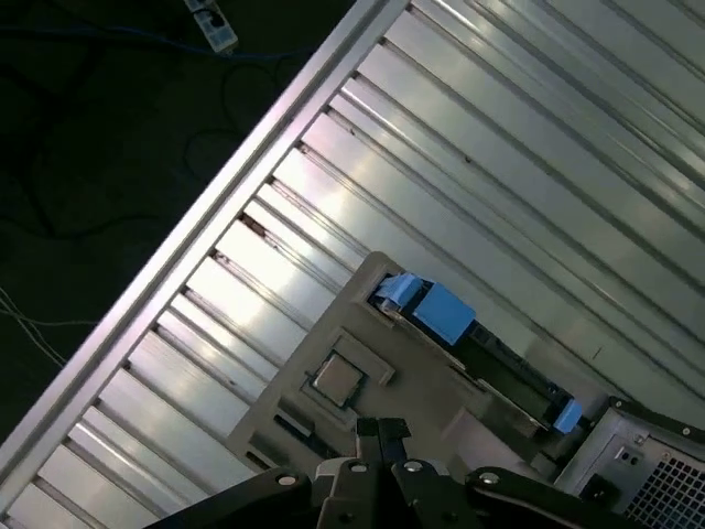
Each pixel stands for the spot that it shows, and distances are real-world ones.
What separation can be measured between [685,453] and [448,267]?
21.3cm

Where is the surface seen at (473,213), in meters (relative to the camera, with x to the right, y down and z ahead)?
(0.109, -0.050, 0.385)

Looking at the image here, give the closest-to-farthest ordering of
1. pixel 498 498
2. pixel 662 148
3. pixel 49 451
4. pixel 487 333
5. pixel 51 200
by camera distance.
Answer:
pixel 498 498 < pixel 487 333 < pixel 49 451 < pixel 662 148 < pixel 51 200

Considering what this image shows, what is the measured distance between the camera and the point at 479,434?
31.8 cm

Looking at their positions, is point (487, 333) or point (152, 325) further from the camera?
point (152, 325)

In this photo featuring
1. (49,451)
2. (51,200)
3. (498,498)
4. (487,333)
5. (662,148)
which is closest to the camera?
(498,498)

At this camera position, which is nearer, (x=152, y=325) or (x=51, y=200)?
(x=152, y=325)

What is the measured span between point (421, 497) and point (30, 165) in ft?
4.758

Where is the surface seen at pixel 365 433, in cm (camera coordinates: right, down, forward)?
(0.5, 5.5, 14.6)

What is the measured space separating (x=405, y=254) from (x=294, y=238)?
97mm

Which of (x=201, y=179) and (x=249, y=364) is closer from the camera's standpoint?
(x=249, y=364)

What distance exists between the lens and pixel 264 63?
1.230 m

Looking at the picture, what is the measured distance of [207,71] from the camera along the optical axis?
122.0 cm

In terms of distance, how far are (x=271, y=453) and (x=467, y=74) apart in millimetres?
366

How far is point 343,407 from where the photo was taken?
357mm

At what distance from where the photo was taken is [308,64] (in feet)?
1.260

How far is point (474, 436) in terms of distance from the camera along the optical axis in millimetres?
322

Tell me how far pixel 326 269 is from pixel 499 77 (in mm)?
233

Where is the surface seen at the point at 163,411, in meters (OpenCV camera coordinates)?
(-0.158, 0.121, 0.369)

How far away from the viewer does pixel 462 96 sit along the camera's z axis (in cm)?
39.0

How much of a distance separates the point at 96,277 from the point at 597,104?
4.066 feet

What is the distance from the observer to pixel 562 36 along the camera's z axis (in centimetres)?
39.5

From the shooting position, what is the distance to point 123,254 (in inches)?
47.36
